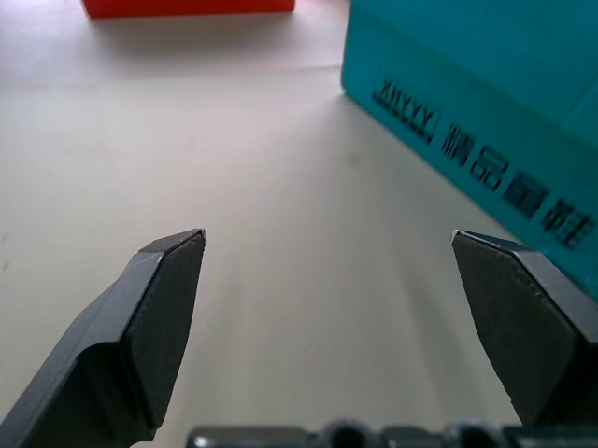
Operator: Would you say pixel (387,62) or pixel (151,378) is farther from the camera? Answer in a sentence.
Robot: Pixel (387,62) is deeper.
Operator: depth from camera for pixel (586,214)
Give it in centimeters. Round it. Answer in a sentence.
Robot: It's roughly 15 cm from the lens.
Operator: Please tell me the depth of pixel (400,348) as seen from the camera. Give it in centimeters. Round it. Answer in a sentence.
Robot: I'd estimate 14 cm.
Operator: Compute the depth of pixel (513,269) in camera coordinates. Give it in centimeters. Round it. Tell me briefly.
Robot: 7 cm, roughly.
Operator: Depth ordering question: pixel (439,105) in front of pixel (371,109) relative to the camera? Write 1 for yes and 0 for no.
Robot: 1
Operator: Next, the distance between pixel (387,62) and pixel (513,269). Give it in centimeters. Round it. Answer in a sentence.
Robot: I'd say 18 cm.
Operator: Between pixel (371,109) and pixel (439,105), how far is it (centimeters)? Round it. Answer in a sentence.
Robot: I get 6 cm.
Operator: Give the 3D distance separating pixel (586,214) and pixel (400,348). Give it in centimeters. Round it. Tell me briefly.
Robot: Approximately 9 cm.
